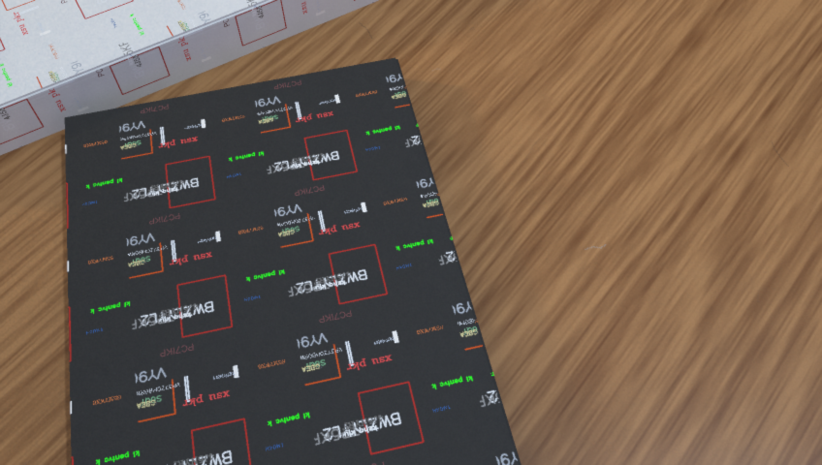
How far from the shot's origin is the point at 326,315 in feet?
0.959

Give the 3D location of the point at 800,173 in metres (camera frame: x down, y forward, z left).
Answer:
(-0.023, 0.337, -0.155)

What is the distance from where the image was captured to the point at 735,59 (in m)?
0.370

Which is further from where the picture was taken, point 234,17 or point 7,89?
point 234,17

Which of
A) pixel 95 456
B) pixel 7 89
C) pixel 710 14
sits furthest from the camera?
pixel 710 14

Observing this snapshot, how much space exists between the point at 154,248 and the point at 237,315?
0.043 meters

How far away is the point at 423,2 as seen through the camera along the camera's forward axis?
1.282 ft

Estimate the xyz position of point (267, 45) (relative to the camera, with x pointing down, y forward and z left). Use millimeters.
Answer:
(-83, 377, 64)

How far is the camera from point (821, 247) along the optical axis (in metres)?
0.319

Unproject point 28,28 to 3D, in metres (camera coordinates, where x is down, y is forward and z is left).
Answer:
(-0.084, 0.351, 0.158)

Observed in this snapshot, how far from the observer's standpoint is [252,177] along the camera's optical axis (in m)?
0.324

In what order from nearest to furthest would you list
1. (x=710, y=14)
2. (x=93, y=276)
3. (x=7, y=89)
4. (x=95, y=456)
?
(x=95, y=456) → (x=93, y=276) → (x=7, y=89) → (x=710, y=14)

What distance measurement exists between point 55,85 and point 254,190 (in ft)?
0.305

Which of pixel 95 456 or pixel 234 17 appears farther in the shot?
pixel 234 17

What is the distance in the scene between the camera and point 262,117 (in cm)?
33.9

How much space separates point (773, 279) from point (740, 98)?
0.087 metres

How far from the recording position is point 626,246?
320 millimetres

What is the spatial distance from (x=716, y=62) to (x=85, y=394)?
0.938 feet

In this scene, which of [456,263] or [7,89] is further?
[7,89]

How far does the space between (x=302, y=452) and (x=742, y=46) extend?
0.258m

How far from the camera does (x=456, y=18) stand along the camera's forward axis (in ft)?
1.263

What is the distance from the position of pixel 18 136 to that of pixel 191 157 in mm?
76

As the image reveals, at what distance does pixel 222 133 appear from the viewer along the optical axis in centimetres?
33.5
